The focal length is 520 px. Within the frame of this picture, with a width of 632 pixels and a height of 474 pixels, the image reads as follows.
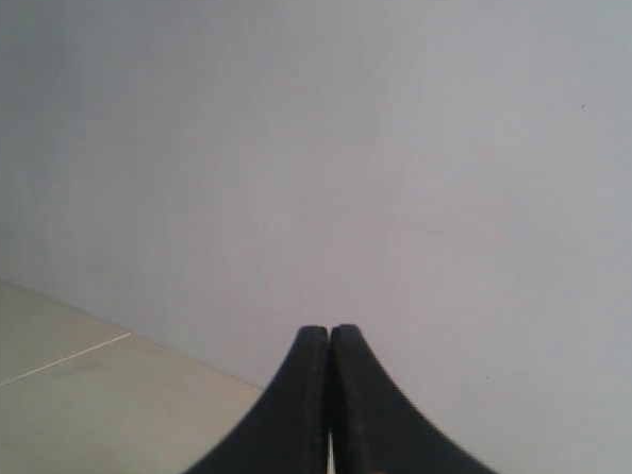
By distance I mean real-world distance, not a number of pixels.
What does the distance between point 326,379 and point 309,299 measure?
772 millimetres

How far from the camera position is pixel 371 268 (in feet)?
2.563

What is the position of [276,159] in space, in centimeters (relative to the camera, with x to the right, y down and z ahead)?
(-6.3, -12.1, 82.1)

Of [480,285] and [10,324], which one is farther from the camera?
[10,324]

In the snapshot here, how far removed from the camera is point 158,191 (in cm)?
99.5

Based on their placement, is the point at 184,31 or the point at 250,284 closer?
the point at 184,31

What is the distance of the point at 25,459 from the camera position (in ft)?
2.523

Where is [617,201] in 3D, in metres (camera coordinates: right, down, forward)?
(0.334, -0.040, 0.580)

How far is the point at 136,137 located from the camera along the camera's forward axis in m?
0.979

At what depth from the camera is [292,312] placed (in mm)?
891

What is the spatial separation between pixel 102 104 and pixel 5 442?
59.4 centimetres

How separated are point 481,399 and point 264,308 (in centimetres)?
38.3

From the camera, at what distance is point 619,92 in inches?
21.71

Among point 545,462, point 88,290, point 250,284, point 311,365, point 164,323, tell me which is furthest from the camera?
point 88,290

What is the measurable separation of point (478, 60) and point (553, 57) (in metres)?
0.083

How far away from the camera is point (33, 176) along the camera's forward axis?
1.212 meters

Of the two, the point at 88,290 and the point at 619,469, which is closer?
the point at 619,469

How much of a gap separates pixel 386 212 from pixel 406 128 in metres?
0.122

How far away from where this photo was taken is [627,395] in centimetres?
62.9

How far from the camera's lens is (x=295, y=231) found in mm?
841

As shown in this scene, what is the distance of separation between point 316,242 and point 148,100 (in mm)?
405

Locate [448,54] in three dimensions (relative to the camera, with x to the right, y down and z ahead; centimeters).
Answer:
(16.2, -22.3, 63.5)

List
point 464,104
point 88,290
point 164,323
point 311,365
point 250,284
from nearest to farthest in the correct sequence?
point 311,365 < point 464,104 < point 250,284 < point 164,323 < point 88,290
